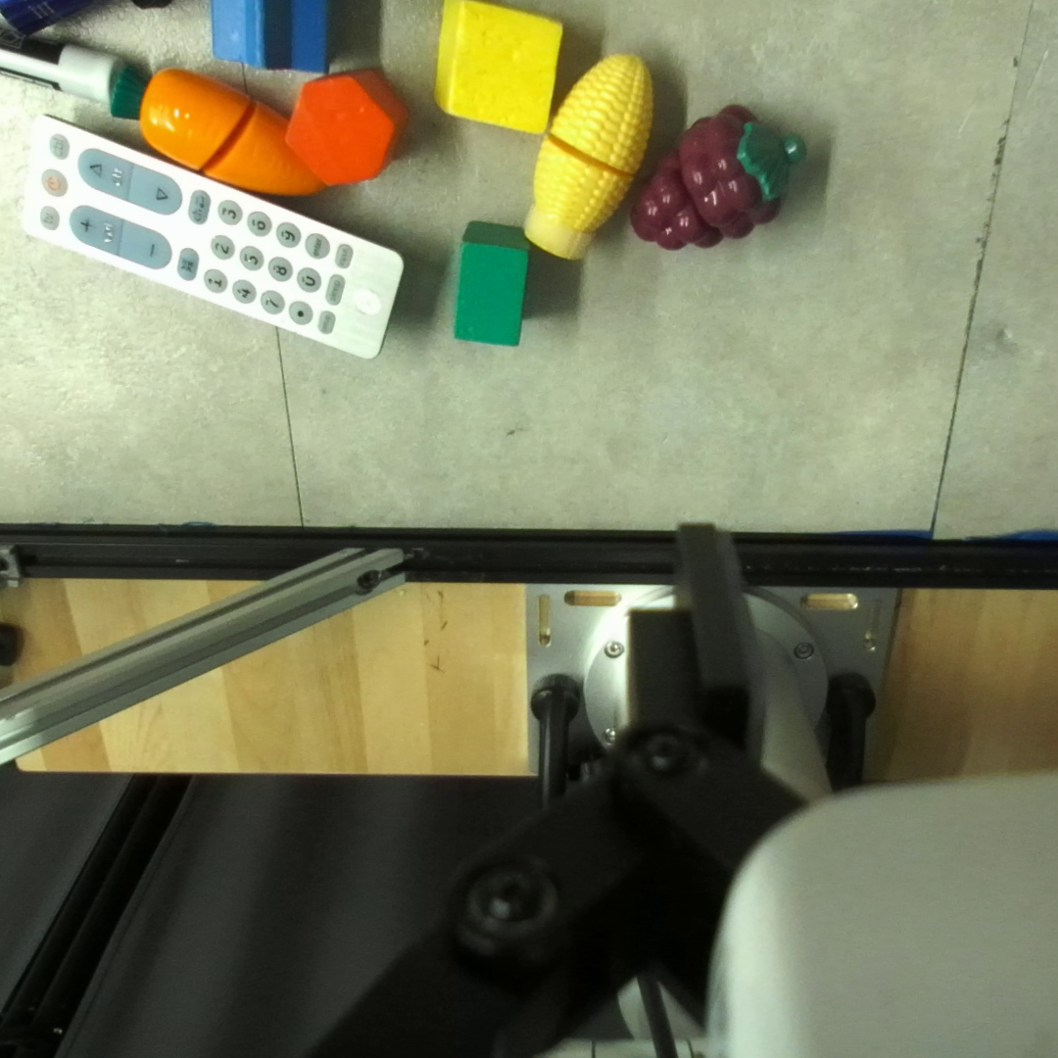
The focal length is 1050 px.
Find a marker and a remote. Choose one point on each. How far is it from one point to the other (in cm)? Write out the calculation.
Marker: at (68, 68), depth: about 39.6 cm
Remote: at (132, 211), depth: about 41.7 cm
Gap across the image: about 5.0 cm
Depth gap = 41.7 - 39.6 = 2.1 cm
Distance = sqrt(gap across the image^2 + depth gap^2) = sqrt(5.0^2 + 2.1^2) = 5.4 cm
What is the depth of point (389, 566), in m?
0.500
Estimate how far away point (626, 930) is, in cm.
10.2
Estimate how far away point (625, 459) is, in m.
0.494
